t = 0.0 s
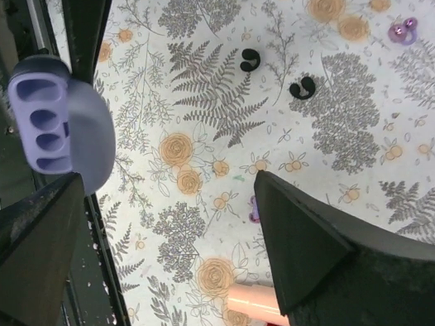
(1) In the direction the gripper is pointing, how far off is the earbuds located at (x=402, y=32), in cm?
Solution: 23.6 cm
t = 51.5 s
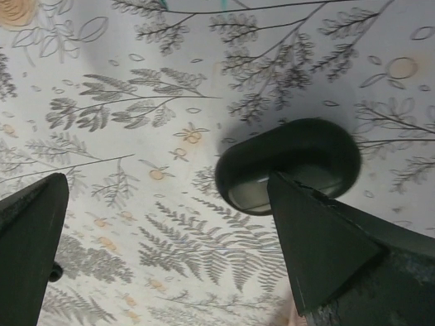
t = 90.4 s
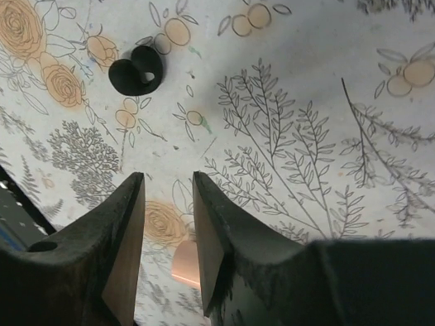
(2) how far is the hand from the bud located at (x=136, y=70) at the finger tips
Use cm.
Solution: 5.5 cm
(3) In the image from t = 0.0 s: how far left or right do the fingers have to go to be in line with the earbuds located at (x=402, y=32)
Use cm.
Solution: 24.1 cm right
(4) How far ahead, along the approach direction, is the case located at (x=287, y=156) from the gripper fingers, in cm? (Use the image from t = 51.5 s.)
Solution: 0.7 cm
